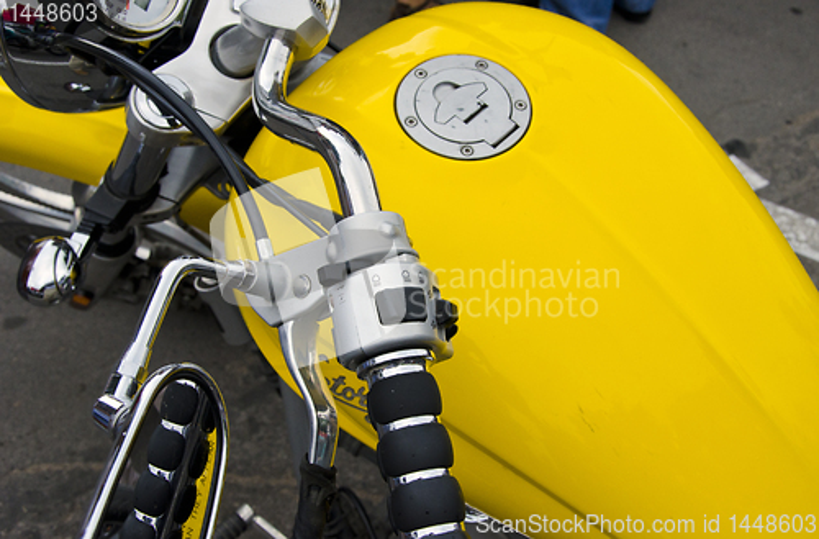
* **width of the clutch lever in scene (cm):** 1.9
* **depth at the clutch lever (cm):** 56.5
